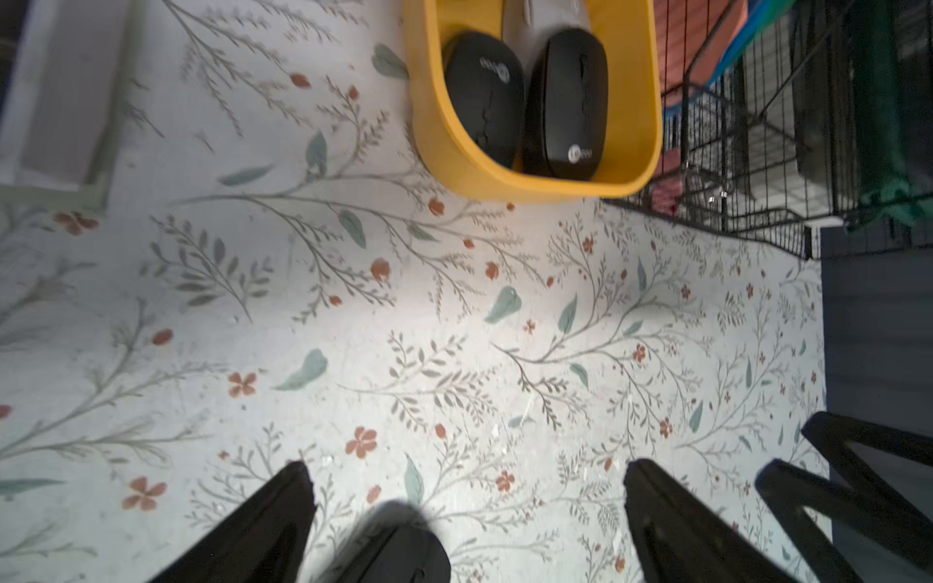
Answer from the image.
From the white mouse at pixel (536, 29), the jaws are off to the left as seen in the photo.
The gripper backs away from the black mouse at pixel (568, 92) by moving to the left.
